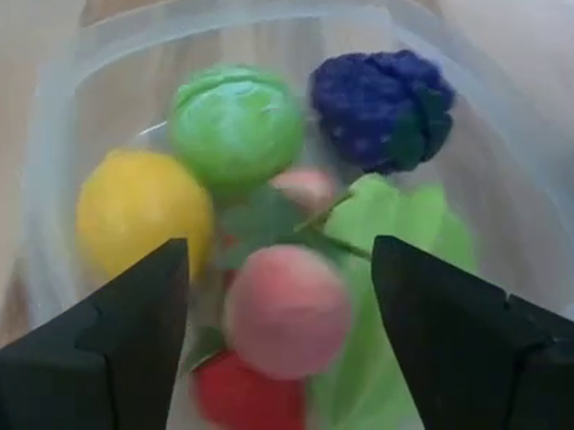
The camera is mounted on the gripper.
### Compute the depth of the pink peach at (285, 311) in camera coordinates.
The depth is 0.12 m.

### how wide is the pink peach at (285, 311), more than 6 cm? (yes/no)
No.

